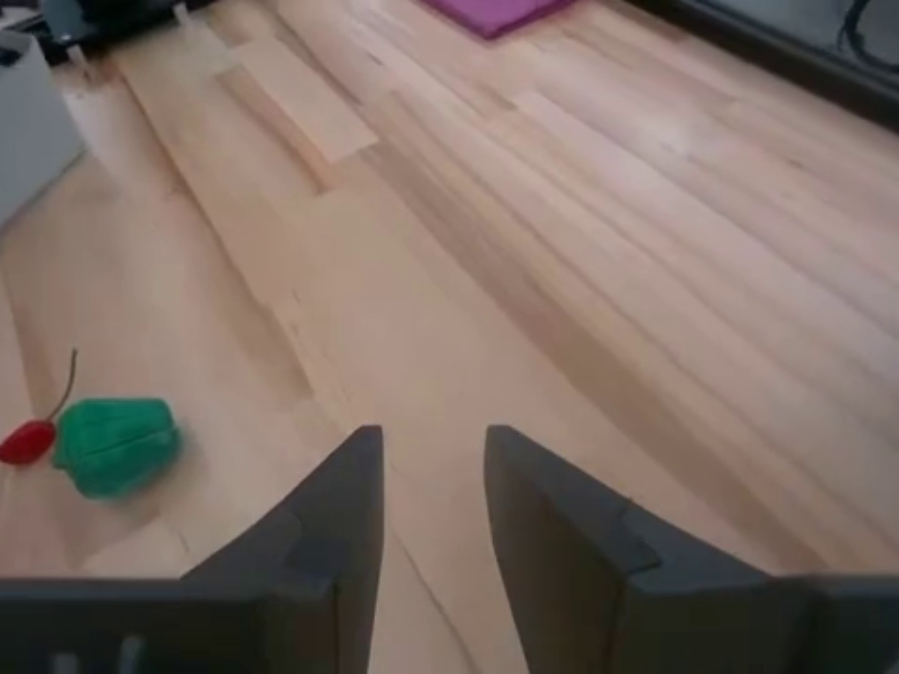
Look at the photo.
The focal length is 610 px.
To blur out the green toy pepper at [117, 431] for privacy, which half of the image should I blur, right or left?

left

Which direction, right or left, do you sweep the dark red pepper at [25, 446] to get it farther from the gripper, as the camera sees it?

left

Would turning the camera to the right make the green toy pepper at [117, 431] drift toward the edge of the frame?

yes

